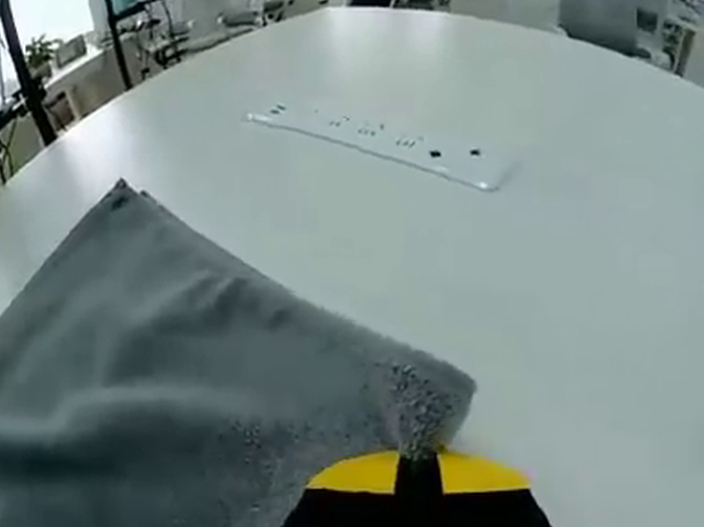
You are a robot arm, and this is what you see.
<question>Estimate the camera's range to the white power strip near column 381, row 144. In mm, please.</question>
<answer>About 321 mm</answer>
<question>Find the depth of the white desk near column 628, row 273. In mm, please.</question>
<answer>About 196 mm</answer>
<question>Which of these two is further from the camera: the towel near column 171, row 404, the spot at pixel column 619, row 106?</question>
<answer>The spot at pixel column 619, row 106</answer>
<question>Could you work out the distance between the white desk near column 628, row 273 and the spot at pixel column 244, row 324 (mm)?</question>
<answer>About 232 mm</answer>
